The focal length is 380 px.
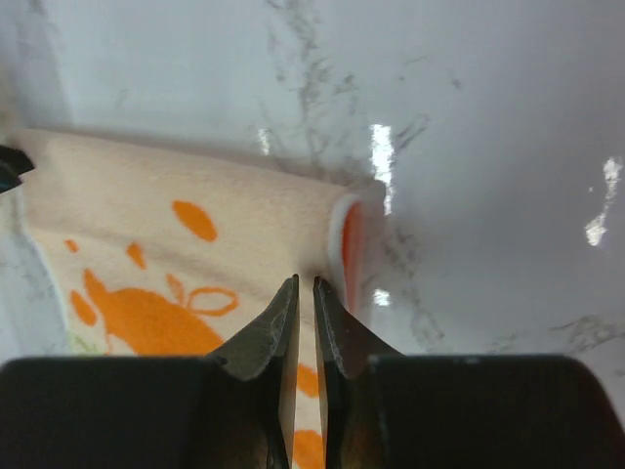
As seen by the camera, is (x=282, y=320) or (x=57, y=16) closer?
(x=282, y=320)

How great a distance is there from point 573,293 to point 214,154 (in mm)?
147

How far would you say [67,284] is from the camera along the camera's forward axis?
27.6 centimetres

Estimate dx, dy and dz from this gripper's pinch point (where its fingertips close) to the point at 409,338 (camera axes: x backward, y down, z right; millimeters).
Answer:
(-1, 20, 41)

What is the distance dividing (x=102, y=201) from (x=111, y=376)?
0.214m

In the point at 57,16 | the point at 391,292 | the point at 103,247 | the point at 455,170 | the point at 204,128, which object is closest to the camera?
the point at 455,170

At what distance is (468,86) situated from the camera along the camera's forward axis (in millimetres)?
113

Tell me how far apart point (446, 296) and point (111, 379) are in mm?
123

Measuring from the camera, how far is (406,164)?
129 millimetres

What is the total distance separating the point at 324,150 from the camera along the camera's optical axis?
5.65 inches

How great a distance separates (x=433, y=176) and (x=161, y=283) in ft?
0.530

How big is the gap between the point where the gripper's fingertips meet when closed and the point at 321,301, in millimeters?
29

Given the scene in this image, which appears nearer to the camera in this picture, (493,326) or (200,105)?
(493,326)

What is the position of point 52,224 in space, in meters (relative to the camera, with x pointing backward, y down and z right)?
(-0.252, -0.008, -0.172)

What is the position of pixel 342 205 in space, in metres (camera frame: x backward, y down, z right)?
(-0.140, -0.011, 0.012)

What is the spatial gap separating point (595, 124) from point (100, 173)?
0.723 feet

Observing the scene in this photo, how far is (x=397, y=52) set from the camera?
120 millimetres

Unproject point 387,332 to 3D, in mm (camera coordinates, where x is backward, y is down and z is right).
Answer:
(-154, 39, 31)

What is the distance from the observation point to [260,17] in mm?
140

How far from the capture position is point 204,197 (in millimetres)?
175

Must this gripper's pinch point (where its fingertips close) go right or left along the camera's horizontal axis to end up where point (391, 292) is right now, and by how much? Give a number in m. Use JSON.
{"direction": "right", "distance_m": 0.033}

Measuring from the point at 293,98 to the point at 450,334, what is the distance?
0.347 feet

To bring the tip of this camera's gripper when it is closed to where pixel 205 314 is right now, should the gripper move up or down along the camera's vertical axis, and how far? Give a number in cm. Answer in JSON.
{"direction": "down", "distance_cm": 2.1}

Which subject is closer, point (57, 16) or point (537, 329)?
point (537, 329)

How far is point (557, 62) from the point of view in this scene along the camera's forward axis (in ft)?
0.329

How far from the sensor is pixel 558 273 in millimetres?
116

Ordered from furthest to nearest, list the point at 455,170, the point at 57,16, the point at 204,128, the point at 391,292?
the point at 57,16 > the point at 204,128 > the point at 391,292 > the point at 455,170
